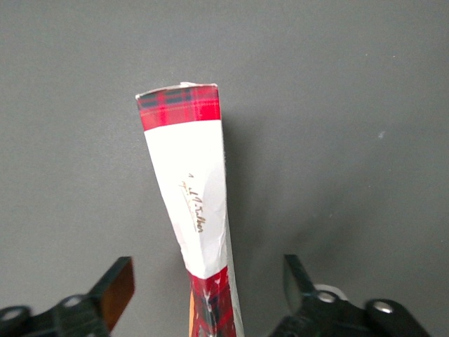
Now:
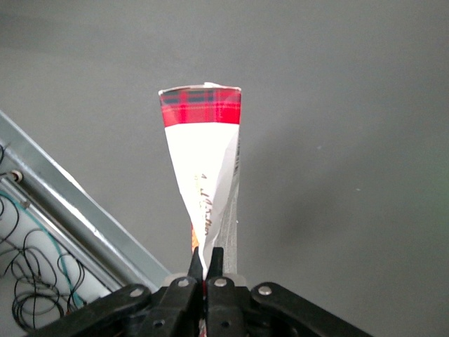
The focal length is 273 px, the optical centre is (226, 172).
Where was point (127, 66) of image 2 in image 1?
out of view
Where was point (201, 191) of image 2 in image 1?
moved
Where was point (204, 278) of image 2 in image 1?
on the gripper
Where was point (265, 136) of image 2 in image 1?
[267, 124]
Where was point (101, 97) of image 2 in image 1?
out of view
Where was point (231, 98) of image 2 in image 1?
moved
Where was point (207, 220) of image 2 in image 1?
moved
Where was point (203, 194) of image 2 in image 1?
moved
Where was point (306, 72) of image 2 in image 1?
out of view
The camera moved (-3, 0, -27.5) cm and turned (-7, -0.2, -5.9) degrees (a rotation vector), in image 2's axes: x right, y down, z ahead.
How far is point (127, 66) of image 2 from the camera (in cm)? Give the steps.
Match in image 1: out of view, so can't triangulate
Estimated depth ≈ 48.4 cm
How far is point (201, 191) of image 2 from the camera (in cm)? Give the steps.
Match in image 1: it moved, so can't triangulate
Estimated depth ≈ 13.6 cm
